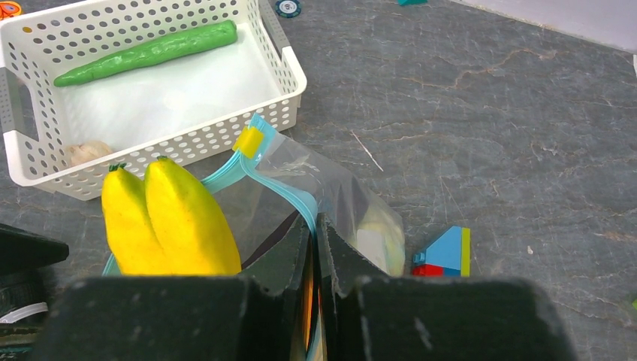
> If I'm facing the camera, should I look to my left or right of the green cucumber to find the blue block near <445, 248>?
left
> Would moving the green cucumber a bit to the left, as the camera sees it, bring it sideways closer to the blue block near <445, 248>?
no
